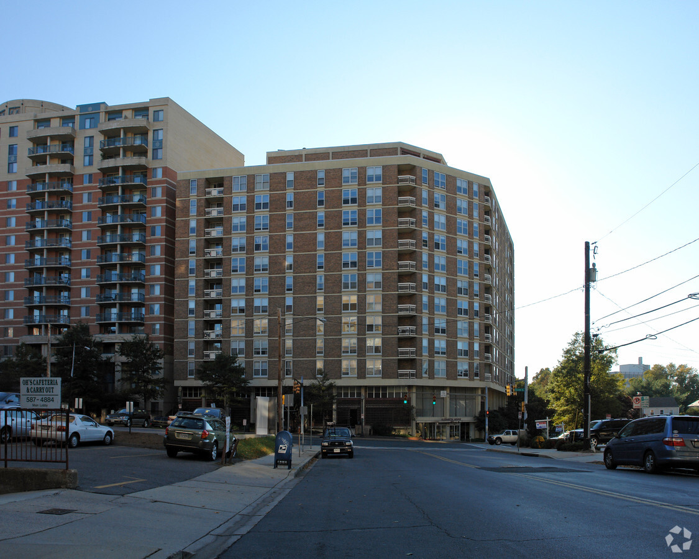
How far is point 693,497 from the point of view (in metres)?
11.8

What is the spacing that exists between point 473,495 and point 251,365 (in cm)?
6346

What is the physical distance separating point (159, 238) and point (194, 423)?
2435 inches

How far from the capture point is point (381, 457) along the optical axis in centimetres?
3238

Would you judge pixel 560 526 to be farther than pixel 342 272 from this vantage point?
No

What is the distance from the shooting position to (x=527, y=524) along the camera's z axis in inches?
363

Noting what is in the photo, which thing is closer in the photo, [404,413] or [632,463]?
[632,463]

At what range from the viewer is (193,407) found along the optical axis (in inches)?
2955

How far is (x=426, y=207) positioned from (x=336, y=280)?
1413 centimetres

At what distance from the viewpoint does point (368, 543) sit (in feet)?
27.1

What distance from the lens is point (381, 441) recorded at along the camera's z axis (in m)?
58.1

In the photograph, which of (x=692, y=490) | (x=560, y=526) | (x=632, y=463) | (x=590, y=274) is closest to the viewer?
(x=560, y=526)

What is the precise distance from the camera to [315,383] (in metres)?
69.6

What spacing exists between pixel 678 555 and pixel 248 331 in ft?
229

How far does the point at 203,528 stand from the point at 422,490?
624cm

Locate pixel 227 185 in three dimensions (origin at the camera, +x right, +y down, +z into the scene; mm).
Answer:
(-15723, -12092, 77312)

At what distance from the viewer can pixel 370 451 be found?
133ft

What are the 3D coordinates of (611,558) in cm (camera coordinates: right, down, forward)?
(306, 325, 702)

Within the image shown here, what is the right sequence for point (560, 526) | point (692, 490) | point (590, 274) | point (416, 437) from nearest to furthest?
point (560, 526)
point (692, 490)
point (590, 274)
point (416, 437)

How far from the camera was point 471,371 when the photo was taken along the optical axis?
247ft

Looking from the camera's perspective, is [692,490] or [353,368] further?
[353,368]

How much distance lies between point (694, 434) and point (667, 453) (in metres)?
0.94

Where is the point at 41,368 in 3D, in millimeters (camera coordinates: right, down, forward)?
(-36186, 10417, 70812)
